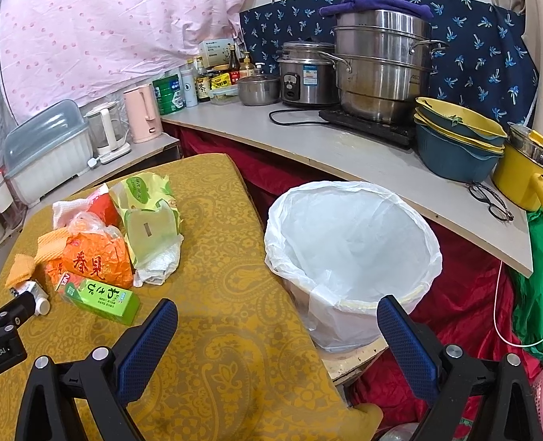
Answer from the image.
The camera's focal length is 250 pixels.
How far off is the point at <196, 412> from the point at <243, 168> (centimeters)? Tell me briefly.
Roughly 69.7 cm.

How far off is the point at <206, 281> from the point at <152, 113> (centimeters)? Tell me briefly.
Roughly 84.7 cm.

How far off is the point at <196, 359> from the point at <363, 126> (centimeters)? Tell me briefly.
Roughly 62.3 cm.

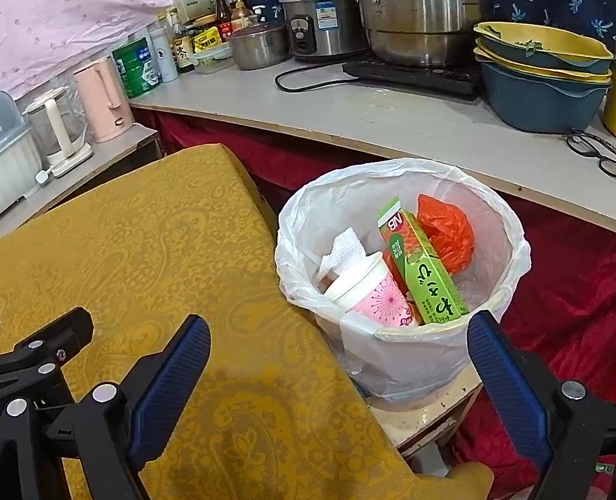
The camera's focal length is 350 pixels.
How far off is the point at <273, 421> from the point at <587, 96> (centimeters)? Tell me briefly.
Roughly 55.0 cm.

How far off is the point at <370, 485> from the point at <429, 135> (centimeters)? Tell me briefly.
Roughly 43.7 cm.

How far off is the point at <209, 297> from the point at <331, 427> (centimeters)? Tell me briefly.
Roughly 18.8 cm.

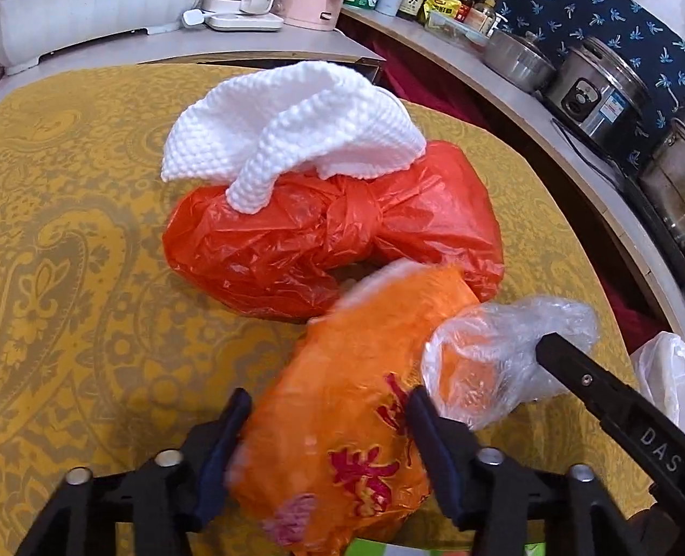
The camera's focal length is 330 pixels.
How far off is the point at <343, 506> from the point at <60, 274> (centimeters)? Tell me briefly.
Roughly 15.7 cm.

How far off is the point at <375, 232> from the point at <142, 242> (centimeters)? Tell me briefly.
Roughly 11.3 cm.

How far off is the point at <238, 303> from the point at <79, 96> (centimeters)? Tell me briefly.
Roughly 26.8 cm.

